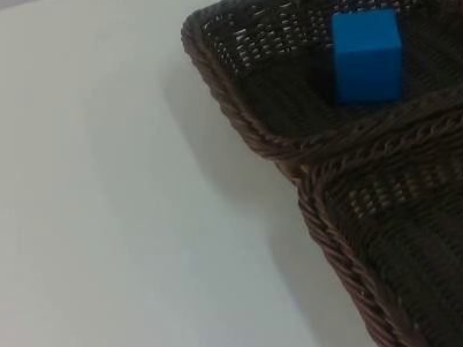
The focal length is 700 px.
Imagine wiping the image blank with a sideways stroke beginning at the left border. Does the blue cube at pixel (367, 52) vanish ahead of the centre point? No
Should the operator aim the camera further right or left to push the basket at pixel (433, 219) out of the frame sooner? Left
